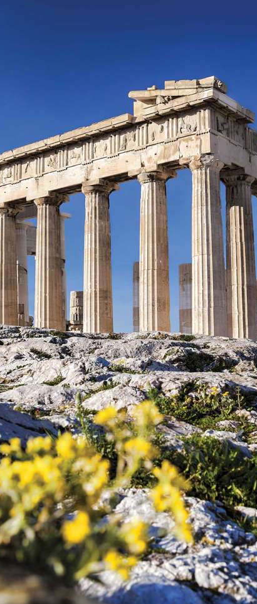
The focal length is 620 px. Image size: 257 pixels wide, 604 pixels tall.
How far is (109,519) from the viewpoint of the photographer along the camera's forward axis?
449 cm

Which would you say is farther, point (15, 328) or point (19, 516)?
point (15, 328)

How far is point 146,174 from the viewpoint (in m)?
30.3

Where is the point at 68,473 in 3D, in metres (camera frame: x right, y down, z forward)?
(-0.49, 1.40, 5.02)

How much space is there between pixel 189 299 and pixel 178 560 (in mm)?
40642

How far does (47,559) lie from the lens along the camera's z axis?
2635mm

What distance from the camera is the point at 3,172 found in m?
37.7

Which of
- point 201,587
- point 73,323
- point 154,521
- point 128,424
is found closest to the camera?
point 201,587

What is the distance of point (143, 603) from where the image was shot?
3511 mm

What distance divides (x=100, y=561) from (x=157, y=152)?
28033 mm

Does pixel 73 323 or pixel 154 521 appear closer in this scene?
pixel 154 521

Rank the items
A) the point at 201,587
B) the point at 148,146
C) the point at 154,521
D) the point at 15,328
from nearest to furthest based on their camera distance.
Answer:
1. the point at 201,587
2. the point at 154,521
3. the point at 15,328
4. the point at 148,146

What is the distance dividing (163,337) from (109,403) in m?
8.93

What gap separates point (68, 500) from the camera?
15.4ft

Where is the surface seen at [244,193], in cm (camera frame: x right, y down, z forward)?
(588, -549, 3122)

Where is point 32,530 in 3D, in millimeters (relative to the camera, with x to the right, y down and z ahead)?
(-427, 1013, 2732)

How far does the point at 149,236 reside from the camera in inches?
1196

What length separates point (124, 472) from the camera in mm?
5447

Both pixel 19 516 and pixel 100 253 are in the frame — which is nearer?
pixel 19 516

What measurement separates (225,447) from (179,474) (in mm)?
878

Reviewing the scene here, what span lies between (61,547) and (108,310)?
2983 centimetres

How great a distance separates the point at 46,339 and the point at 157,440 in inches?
334

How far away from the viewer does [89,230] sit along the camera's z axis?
32.9 metres
